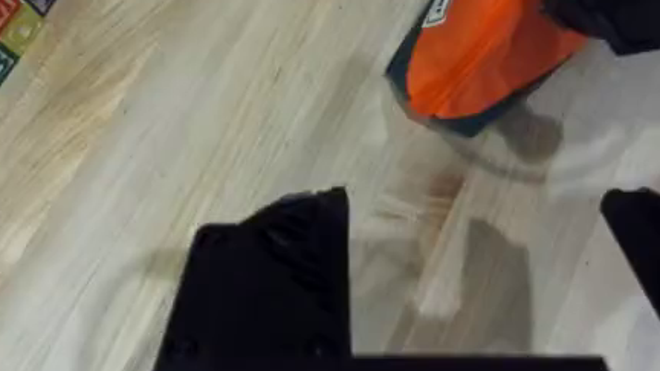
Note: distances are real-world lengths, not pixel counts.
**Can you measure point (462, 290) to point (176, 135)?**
0.213 metres

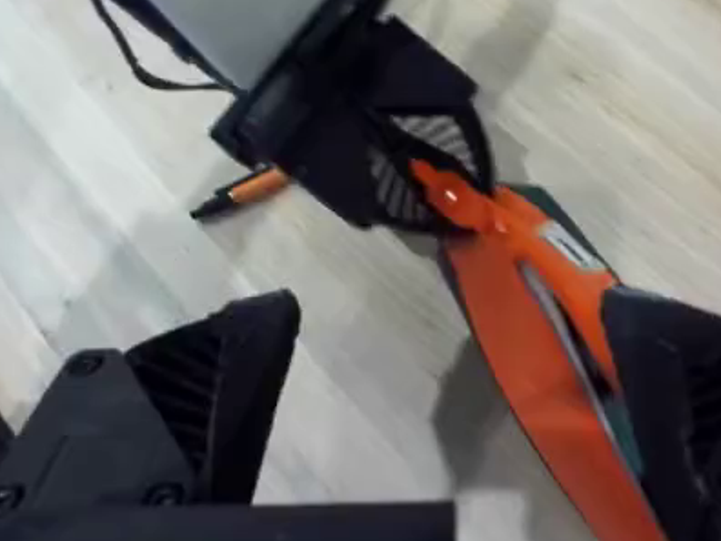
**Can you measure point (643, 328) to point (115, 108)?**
0.456 metres

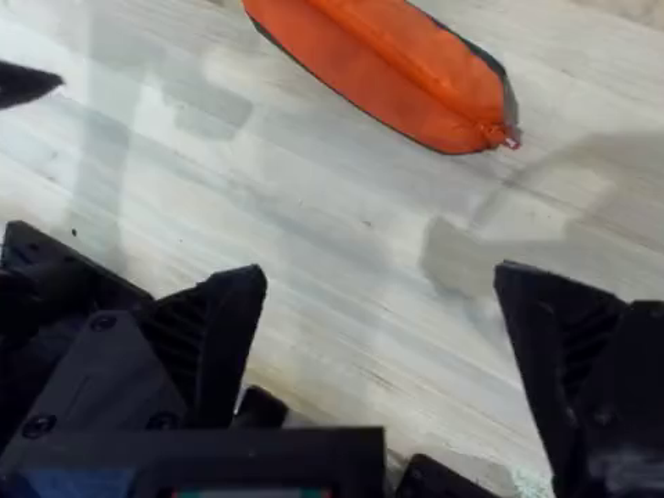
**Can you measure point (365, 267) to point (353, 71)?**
0.166 metres

